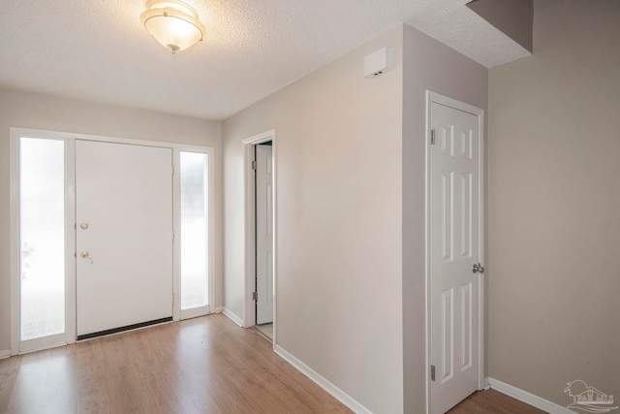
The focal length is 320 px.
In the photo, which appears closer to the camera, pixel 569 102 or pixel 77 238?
pixel 569 102

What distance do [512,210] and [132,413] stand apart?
10.2ft

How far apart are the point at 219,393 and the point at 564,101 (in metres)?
3.24

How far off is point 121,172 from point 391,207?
3102mm

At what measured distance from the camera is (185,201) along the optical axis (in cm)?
400

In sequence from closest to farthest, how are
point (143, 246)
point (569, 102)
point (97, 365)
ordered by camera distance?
1. point (569, 102)
2. point (97, 365)
3. point (143, 246)

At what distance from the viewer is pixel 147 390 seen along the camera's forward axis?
2455 millimetres

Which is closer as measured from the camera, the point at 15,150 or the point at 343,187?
the point at 343,187

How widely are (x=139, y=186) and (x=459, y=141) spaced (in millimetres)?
3354

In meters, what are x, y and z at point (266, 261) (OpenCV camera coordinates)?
(-0.52, 0.66, 3.84)

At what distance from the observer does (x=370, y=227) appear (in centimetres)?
209

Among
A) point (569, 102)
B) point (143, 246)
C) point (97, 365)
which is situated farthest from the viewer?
point (143, 246)

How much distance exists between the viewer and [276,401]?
7.60 feet

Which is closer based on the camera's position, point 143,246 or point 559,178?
point 559,178

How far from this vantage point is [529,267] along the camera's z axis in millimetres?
2324

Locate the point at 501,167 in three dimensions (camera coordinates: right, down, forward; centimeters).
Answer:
(148, -31, 245)

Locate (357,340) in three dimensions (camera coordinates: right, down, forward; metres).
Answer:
(0.33, 0.93, 2.20)

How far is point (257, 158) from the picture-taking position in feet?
12.2

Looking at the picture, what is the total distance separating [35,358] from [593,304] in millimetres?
4581

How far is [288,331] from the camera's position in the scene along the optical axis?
2938 mm

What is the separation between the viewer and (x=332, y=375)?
240 cm

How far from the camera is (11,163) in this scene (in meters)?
2.99

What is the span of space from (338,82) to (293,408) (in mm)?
2374
